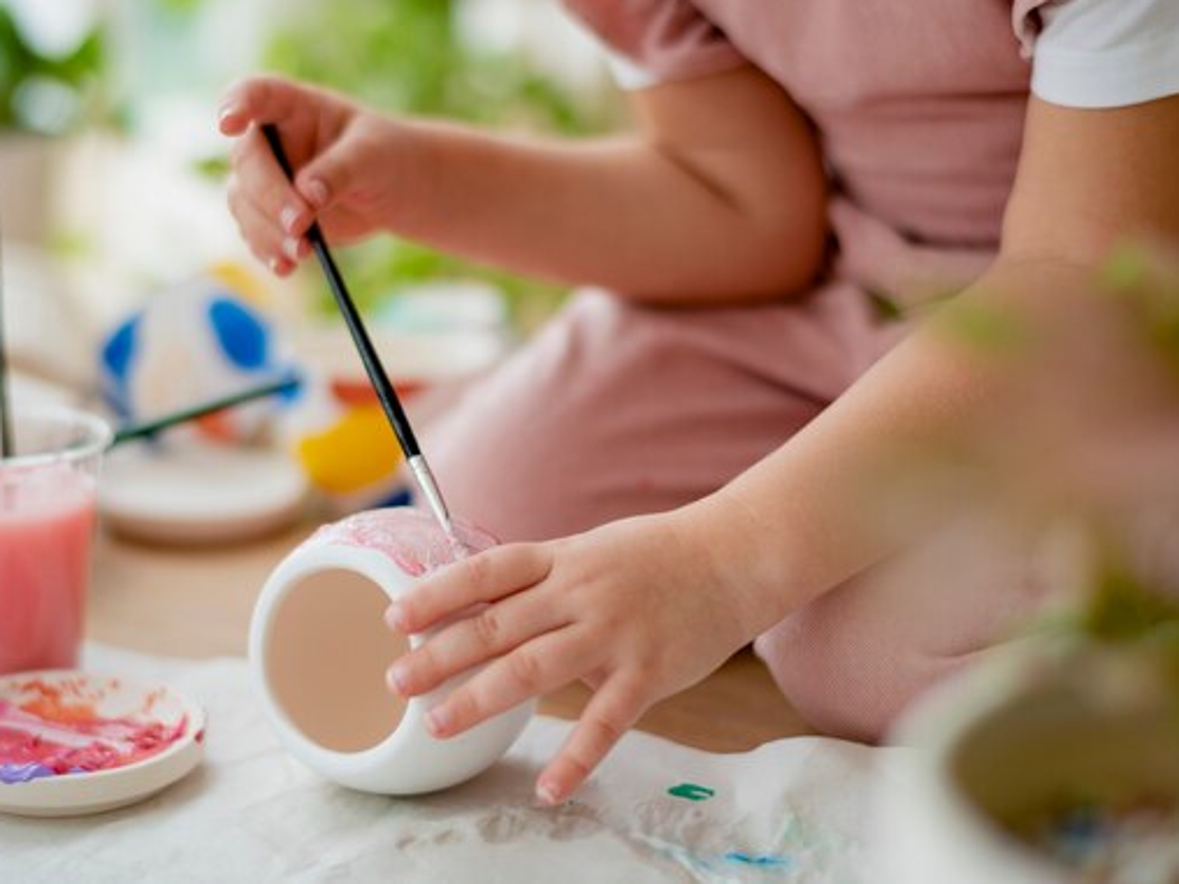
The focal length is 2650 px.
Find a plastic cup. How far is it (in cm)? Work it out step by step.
Position in the image: (5, 534)
Endpoints: (5, 674), (19, 409)
Apparent size = sqrt((19 - 5)^2 + (674 - 409)^2) = 265 px
Physical size: about 10.5 cm
Distance = focal length * physical size / apparent size = 2650 * 10.5 / 265 = 105.0 cm
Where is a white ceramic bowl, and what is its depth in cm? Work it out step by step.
Position in the image: (356, 655)
Endpoints: (323, 527), (400, 792)
Apparent size = sqrt((400 - 323)^2 + (792 - 527)^2) = 276 px
Physical size: about 9.9 cm
Distance = focal length * physical size / apparent size = 2650 * 9.9 / 276 = 95.1 cm
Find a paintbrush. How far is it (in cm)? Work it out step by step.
Position in the image: (370, 356)
Endpoints: (268, 124), (453, 541)
Apparent size = sqrt((453 - 268)^2 + (541 - 124)^2) = 456 px
Physical size: about 16.8 cm
Distance = focal length * physical size / apparent size = 2650 * 16.8 / 456 = 97.6 cm
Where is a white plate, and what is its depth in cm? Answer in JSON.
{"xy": [73, 783], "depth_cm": 94.0}
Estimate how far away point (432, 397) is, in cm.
130.5
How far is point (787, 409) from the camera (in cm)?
116.4
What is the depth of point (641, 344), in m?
1.188
